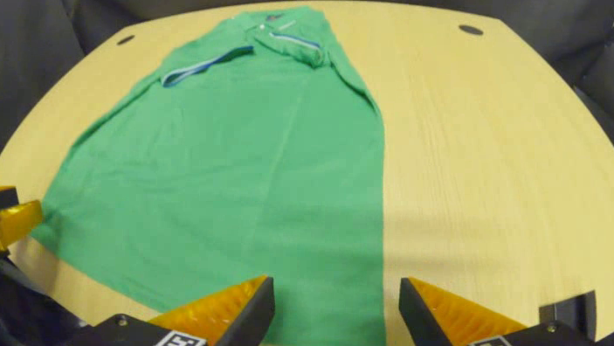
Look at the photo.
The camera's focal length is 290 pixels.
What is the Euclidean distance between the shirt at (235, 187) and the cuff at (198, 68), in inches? 9.5 in
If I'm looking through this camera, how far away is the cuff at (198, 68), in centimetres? 36.4 cm
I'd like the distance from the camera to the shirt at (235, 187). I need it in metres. 0.245 m
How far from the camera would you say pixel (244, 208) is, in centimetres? 23.1 cm
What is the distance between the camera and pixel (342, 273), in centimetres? 19.1 cm
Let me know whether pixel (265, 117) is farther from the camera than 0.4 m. no
